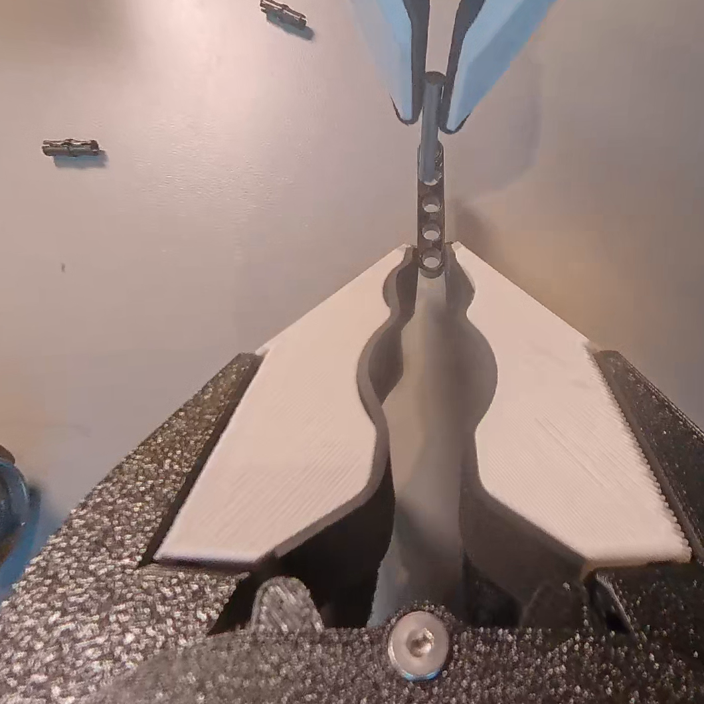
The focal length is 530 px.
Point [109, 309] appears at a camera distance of 177 mm.
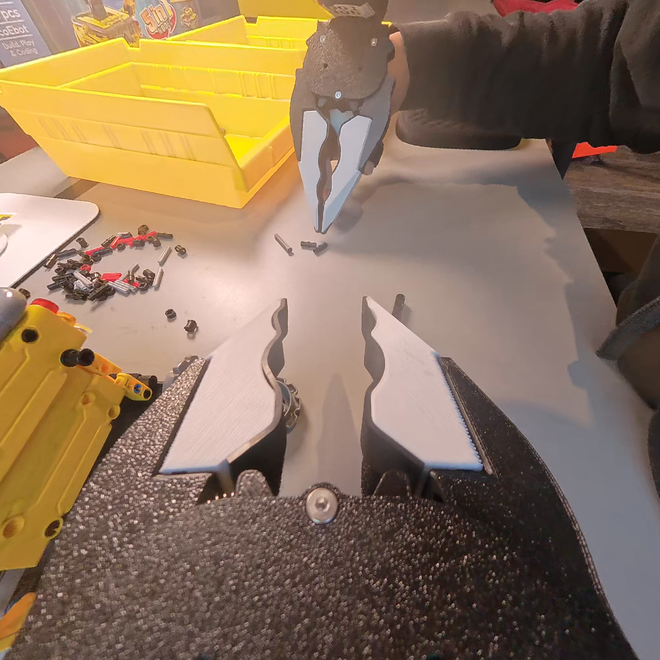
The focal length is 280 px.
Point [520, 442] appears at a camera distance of 68 mm.
